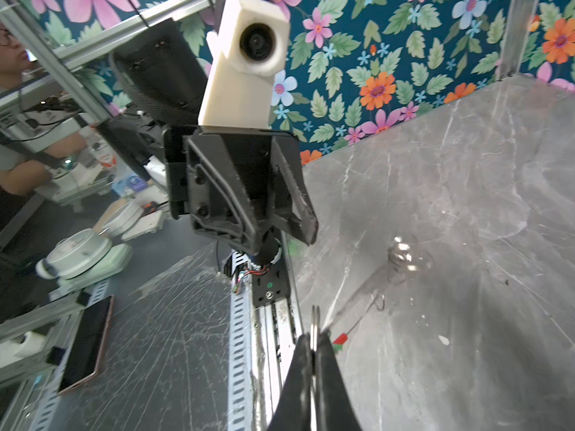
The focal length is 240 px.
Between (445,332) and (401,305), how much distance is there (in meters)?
0.063

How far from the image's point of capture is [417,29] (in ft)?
1.838

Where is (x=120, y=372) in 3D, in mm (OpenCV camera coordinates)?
(-293, 262, 476)

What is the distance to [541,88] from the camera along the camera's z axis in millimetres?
521

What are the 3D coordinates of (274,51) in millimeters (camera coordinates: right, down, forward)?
(-7, -96, 150)

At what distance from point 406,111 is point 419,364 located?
642 mm

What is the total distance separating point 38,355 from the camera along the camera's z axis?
0.551 meters

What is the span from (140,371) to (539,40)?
1.108m

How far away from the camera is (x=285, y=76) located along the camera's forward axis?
0.600 m

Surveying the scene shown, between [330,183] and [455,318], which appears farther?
[330,183]

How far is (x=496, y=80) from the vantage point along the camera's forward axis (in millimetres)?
658

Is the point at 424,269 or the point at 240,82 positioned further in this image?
the point at 424,269

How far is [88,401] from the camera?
1.526 feet

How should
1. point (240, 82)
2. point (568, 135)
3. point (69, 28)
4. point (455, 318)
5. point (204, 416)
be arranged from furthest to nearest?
1. point (69, 28)
2. point (568, 135)
3. point (204, 416)
4. point (455, 318)
5. point (240, 82)

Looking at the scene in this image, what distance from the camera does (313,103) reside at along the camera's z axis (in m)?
0.650

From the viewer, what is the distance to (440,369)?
0.295 metres

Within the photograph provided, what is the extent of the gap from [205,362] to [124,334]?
8.46 inches

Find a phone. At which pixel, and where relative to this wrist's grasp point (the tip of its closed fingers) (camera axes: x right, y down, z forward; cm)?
[86, 341], offset (-40.8, 18.9, 44.6)
